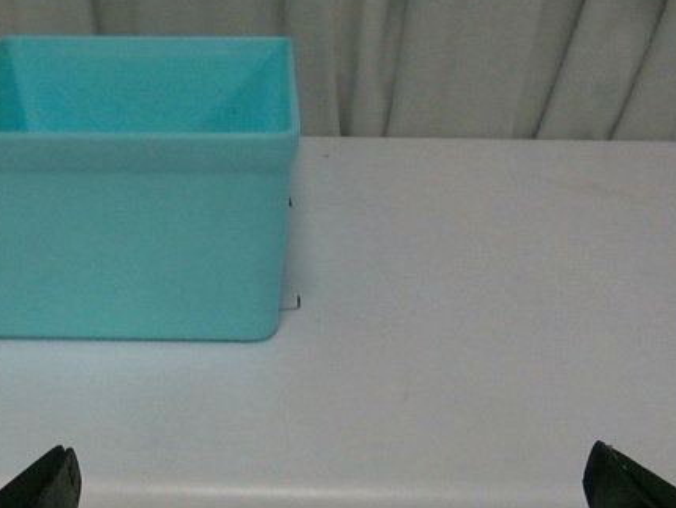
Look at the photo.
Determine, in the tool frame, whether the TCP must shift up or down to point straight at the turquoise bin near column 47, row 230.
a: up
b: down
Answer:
b
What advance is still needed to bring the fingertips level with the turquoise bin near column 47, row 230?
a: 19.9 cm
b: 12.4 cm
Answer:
a
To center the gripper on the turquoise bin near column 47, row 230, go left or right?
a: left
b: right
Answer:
a
